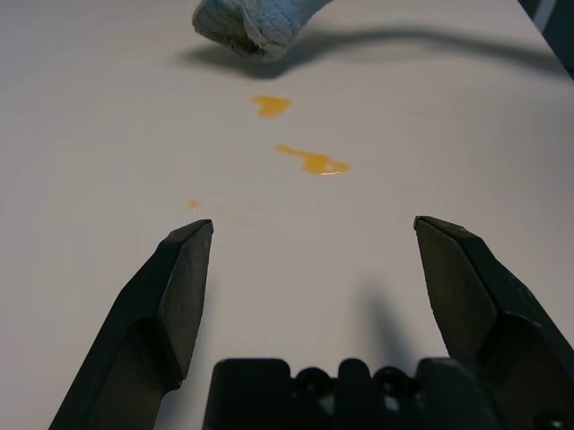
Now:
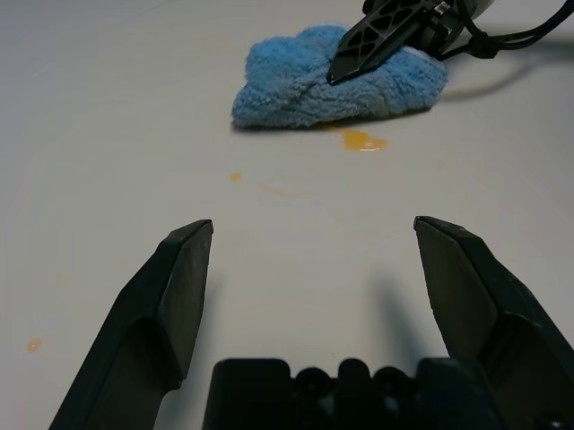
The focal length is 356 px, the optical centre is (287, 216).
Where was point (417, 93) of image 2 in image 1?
moved
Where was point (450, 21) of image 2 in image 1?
moved
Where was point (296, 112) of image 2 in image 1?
moved
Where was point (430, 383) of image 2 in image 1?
on the gripper
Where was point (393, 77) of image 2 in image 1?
moved
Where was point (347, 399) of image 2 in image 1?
on the gripper
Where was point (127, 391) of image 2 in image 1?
on the gripper
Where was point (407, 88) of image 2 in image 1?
moved
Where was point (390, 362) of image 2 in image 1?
hidden
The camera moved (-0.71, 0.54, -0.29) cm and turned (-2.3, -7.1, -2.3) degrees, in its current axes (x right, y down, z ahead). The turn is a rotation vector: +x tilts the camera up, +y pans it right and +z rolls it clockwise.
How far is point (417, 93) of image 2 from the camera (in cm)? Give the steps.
In image 1: it moved, so can't triangulate
Depth ~ 25.1 cm
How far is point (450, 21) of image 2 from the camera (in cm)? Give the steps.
In image 1: it moved, so can't triangulate
Depth ~ 25.0 cm
